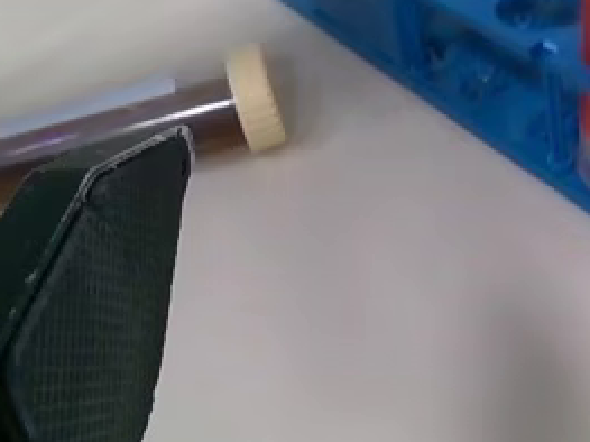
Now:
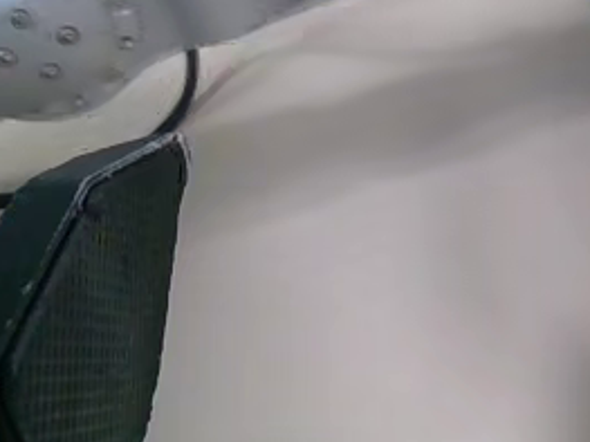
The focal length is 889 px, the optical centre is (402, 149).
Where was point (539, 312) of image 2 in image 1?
[198, 312]
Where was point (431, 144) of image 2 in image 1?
hidden
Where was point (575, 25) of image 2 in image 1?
[254, 28]
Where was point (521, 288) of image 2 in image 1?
[182, 291]
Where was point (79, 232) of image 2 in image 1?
on the gripper
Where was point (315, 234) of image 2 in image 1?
out of view
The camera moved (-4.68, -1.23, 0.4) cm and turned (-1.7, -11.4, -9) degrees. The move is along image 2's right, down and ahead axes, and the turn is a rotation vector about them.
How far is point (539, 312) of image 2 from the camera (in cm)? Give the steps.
Match in image 1: (198, 312)
Lens distortion: small
Without the rotation = (198, 312) rotated by (1.7, 11.4, 9) degrees = (358, 262)
Parallax in x = 358 - 539 = -181 px
Pixels from centre = 358 - 402 = -44 px
Depth = (focal length * move right - pixels from centre * move ahead) / parallax = (889 * (-4.68) - (-44) * 0.4) / (-181) = (-4160.52 - (-17.6)) / (-181) = -4142.92 / (-181) = 22.9 cm
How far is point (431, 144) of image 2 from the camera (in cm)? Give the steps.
Match in image 1: hidden, so can't triangulate
Depth: about 29.2 cm
